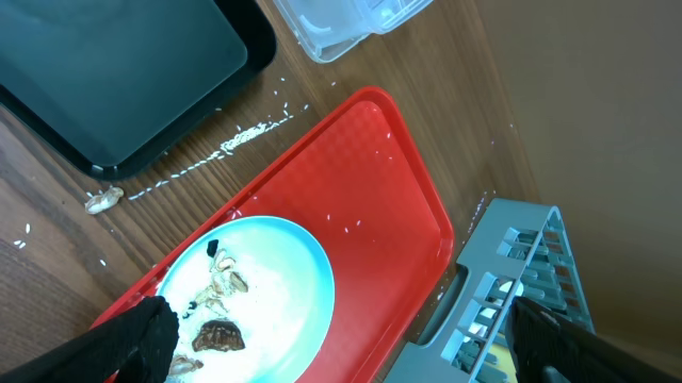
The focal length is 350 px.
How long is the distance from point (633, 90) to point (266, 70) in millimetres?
540

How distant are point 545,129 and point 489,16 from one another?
0.23 metres

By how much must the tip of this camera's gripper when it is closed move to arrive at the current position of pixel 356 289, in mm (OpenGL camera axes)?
(20, -87, -332)

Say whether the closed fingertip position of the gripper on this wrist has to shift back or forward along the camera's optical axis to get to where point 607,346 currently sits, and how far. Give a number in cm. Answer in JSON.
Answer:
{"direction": "back", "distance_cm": 3.0}

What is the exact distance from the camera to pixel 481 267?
0.53m

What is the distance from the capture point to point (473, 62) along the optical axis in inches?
22.30

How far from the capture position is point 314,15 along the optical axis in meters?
0.35

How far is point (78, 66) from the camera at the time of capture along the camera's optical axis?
0.814 feet

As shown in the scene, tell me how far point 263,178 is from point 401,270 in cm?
24.3

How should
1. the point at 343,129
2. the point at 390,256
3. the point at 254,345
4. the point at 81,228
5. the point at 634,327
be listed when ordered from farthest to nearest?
the point at 634,327 > the point at 390,256 > the point at 343,129 > the point at 254,345 > the point at 81,228

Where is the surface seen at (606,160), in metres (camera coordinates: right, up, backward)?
(0.472, 0.057, -0.608)

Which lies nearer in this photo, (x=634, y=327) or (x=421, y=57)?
(x=421, y=57)

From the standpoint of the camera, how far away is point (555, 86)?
578 mm

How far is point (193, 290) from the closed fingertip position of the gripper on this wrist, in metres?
0.24

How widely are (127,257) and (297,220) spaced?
15.8cm

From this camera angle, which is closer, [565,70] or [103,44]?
[103,44]

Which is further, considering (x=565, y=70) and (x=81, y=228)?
(x=565, y=70)

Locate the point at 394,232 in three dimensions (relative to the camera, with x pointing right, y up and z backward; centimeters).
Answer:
(7.2, -5.4, -46.5)

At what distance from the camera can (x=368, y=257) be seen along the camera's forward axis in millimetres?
436

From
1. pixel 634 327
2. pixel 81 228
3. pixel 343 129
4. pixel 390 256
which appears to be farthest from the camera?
pixel 634 327

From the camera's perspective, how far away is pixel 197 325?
297 mm

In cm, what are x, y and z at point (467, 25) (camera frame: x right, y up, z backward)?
(20.2, 26.8, -55.0)

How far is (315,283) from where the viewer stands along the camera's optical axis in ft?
1.22

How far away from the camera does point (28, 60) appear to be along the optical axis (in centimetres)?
23.2

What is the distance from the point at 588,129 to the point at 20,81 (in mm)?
739

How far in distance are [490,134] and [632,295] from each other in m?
0.56

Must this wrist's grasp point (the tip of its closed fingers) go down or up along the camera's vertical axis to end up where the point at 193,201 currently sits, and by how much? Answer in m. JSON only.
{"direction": "up", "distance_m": 0.026}
